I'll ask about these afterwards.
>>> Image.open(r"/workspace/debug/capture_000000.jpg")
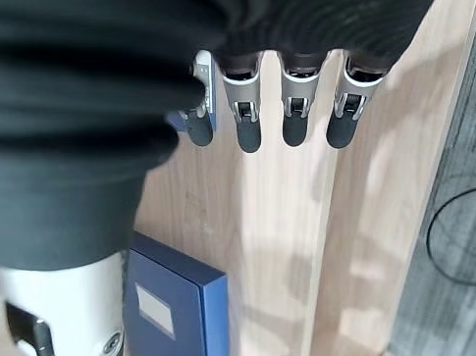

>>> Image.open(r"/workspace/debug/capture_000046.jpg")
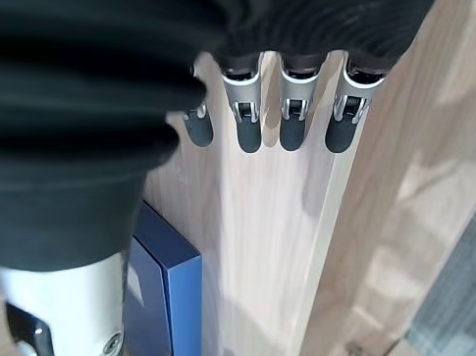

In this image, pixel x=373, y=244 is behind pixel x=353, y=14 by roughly 53.5 cm.
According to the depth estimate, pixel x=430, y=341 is 62.6 cm from the camera.
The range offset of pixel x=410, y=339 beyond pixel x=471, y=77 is 19.0 cm.
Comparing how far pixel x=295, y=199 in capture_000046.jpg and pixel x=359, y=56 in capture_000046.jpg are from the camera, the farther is pixel x=295, y=199 in capture_000046.jpg.
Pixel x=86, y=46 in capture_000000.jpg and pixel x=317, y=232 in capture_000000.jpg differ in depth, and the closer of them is pixel x=86, y=46 in capture_000000.jpg.
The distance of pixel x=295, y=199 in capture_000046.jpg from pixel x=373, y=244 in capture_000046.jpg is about 49.6 cm.
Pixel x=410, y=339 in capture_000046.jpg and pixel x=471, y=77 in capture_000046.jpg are 52.1 cm apart.
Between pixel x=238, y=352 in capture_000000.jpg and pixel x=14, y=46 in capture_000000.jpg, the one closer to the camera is pixel x=14, y=46 in capture_000000.jpg.
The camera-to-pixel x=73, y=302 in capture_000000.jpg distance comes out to 5.8 cm.
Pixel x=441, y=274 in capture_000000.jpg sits 63.9 cm from the camera.
